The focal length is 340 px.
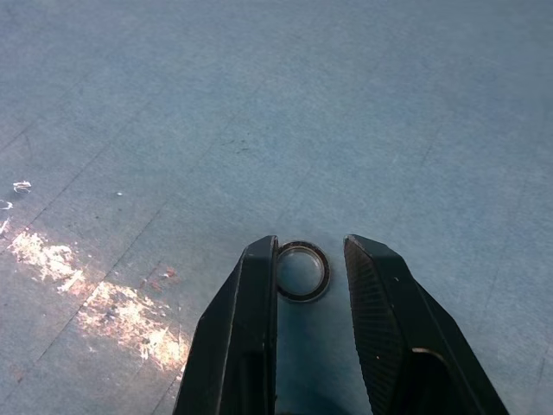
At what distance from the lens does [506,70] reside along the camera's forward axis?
0.557 ft

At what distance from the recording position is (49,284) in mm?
113

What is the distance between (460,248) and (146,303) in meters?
0.111

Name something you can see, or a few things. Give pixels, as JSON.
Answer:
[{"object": "thin black ring", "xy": [302, 270]}]

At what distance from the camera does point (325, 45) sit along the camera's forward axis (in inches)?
6.72

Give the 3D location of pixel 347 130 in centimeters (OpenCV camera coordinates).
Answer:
(3.2, -3.3, 14.6)

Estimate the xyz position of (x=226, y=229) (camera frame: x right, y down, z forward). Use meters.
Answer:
(-0.016, 0.008, 0.123)

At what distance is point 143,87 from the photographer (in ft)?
0.501

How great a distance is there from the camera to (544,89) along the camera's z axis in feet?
0.539

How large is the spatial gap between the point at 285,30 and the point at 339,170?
8.9cm

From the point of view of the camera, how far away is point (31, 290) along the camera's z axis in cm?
11.1

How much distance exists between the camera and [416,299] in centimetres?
6.8

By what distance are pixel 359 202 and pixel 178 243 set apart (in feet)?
0.224

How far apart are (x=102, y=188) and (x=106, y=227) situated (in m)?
0.017

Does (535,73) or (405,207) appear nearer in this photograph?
(405,207)

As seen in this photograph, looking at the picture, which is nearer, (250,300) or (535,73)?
(250,300)

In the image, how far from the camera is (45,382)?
0.323ft

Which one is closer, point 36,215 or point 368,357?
point 368,357
